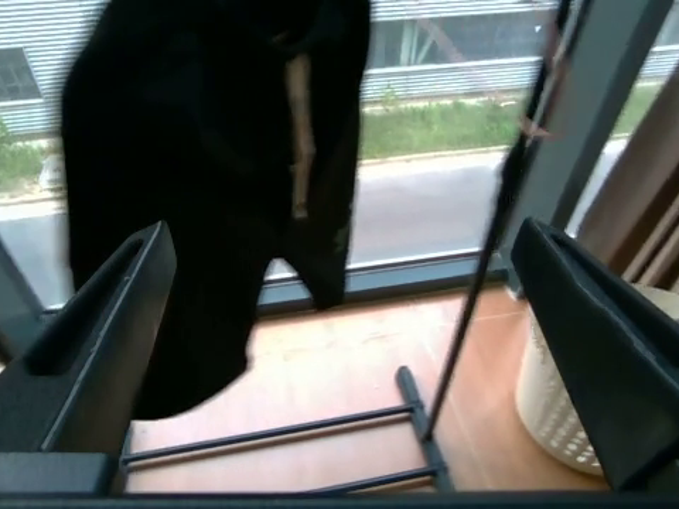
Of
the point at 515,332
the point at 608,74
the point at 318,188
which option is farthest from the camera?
the point at 515,332

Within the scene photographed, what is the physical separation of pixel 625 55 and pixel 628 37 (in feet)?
0.122

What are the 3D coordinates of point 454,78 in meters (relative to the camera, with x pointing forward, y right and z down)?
(1.281, 0.313, -0.482)

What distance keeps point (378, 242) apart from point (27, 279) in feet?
3.674

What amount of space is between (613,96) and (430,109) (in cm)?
44.0

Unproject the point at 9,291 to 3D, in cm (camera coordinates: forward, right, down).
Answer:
(124.3, -92.5, 10.5)

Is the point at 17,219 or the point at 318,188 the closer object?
the point at 318,188

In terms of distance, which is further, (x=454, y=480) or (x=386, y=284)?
(x=386, y=284)

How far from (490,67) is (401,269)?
0.709m

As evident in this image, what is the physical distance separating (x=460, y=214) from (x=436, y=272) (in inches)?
8.62

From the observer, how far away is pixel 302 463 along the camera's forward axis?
1190 millimetres

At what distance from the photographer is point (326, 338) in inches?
58.37

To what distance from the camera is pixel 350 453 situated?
1.217m

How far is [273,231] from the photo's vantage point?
1.912ft

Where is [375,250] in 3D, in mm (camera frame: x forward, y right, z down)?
(1645, 126, -14)

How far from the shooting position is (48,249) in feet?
4.351

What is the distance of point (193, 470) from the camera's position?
1166mm

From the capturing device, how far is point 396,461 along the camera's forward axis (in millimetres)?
1201

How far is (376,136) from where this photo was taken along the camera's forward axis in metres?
1.352

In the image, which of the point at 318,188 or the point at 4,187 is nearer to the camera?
the point at 318,188

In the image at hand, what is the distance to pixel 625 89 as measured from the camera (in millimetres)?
1106

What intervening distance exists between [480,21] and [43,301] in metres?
1.530

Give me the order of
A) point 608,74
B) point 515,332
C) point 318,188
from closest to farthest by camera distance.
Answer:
point 318,188
point 608,74
point 515,332
